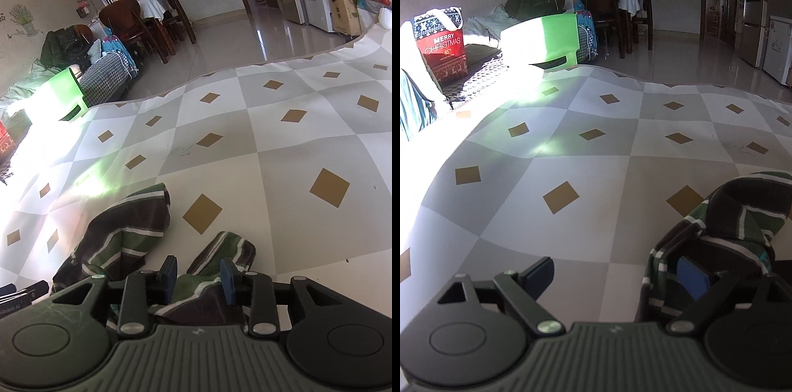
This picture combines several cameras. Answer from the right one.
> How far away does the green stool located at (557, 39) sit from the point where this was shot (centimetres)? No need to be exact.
approx. 63cm
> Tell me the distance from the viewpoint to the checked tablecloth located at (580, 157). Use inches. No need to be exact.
approx. 15in
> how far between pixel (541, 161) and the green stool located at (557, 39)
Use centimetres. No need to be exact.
approx. 54cm
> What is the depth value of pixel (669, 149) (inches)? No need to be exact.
approx. 14in
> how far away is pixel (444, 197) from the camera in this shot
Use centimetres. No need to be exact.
approx. 28cm
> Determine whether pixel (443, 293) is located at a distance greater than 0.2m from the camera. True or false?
false
